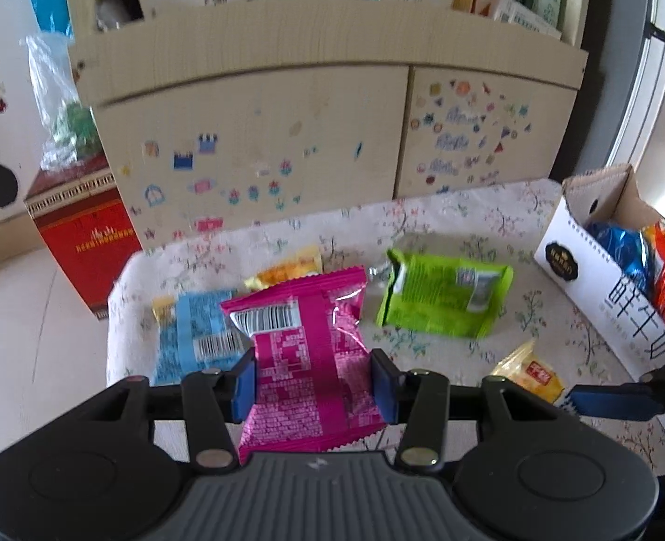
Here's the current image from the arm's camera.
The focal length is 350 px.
Checking: how far is the floral tablecloth at pixel 438,357 from my camera right now? Answer in a sentence.
Answer: As far as I can tell, the floral tablecloth at pixel 438,357 is 232 mm from the camera.
What's the spatial distance between pixel 430,269 and the floral tablecloth at pixel 438,357? Answer in a sentence.
Answer: In the real scene, pixel 430,269 and the floral tablecloth at pixel 438,357 are separated by 69 mm, point to point.
Give the 3D distance separating pixel 115,431 and pixel 283,386. Answer in a sentence.
Answer: Pixel 283,386 lies at a distance from pixel 115,431 of about 73 mm.
How much distance lies between pixel 217,413 and pixel 577,190, point to point? Answer in a sentence.
Answer: The straight-line distance between pixel 217,413 and pixel 577,190 is 323 mm.
In this picture, how far from the camera is pixel 430,269? Answer in a sentence.
Answer: The distance between the lens and pixel 430,269 is 204 mm.
For my depth test, please say which of pixel 382,110 and pixel 283,386 is the farther object. Answer in a sentence.
Answer: In terms of distance to the camera, between pixel 382,110 and pixel 283,386 the larger belongs to pixel 382,110.
What's the distance from my viewpoint to pixel 217,413? Answer in a sentence.
Answer: Along the camera's viewing axis, pixel 217,413 is 75 mm out.
Which has the larger depth value, pixel 115,431 or pixel 577,190? Answer in a sentence.
Answer: From the camera's viewpoint, the farther of pixel 115,431 and pixel 577,190 is pixel 577,190.
